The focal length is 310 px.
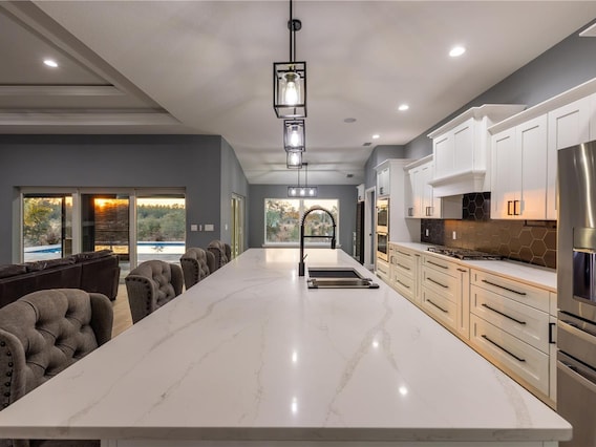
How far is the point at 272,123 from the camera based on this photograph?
514cm

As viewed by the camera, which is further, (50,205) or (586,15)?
(50,205)

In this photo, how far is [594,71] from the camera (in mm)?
2282

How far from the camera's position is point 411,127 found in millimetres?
5134

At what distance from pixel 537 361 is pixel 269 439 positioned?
92.1 inches

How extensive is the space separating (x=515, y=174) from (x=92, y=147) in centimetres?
642

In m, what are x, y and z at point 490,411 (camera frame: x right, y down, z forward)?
(0.40, 0.39, 0.65)

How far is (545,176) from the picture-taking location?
234 cm

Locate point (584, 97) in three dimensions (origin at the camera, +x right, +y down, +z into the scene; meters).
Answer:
(1.88, -0.83, 2.02)

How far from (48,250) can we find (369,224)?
6.73 metres

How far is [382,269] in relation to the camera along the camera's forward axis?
5.98m

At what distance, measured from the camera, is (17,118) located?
510 centimetres

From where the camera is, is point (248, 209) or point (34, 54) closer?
point (34, 54)

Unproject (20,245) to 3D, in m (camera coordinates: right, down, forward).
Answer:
(-5.17, 0.40, 5.90)

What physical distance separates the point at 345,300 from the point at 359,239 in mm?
6959

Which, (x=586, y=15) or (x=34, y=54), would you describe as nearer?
(x=586, y=15)

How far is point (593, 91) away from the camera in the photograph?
1.96 meters

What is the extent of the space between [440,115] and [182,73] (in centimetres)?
354

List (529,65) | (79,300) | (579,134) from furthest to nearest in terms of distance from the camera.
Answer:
(529,65) → (579,134) → (79,300)

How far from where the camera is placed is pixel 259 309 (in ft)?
4.54

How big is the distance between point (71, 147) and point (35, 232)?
5.90 ft

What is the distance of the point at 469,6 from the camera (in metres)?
2.27

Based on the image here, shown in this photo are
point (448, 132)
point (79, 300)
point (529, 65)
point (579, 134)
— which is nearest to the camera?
point (79, 300)
